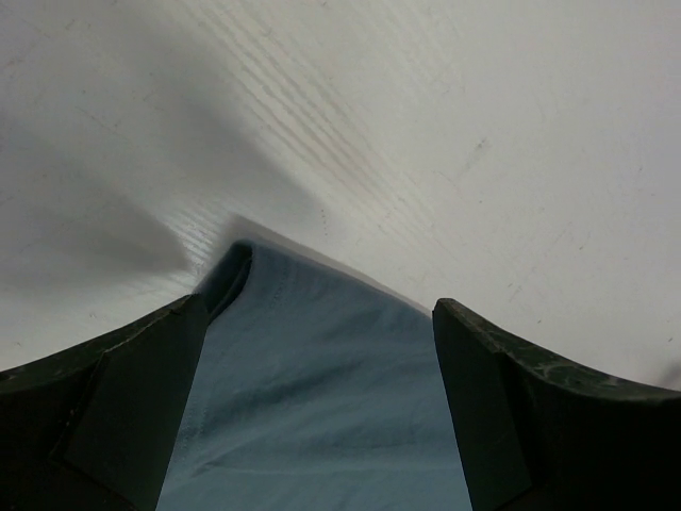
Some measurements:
Q: From this vantage point, how far off is the bare bench located at (426, 106), in centimeters? Tell me briefly.
A: Around 17.2 cm.
Q: Work out how far the blue cloth located at (310, 405) is from the camera's viewpoint. (in centimeters) Tell me briefly.
A: I'd say 22.1 cm.
Q: Tell me how far into the scene the spot at pixel (42, 194) sits, measured from the camera. (in centimeters) Tell me briefly.
A: Roughly 12.6 cm from the viewpoint.
Q: Is the spot at pixel (32, 104) out past 20 cm from the camera? Answer yes or no.
A: No.
Q: Which one's further back, the spot at pixel (317, 97) or the spot at pixel (38, 392)? Tell me briefly.
A: Farther: the spot at pixel (317, 97)
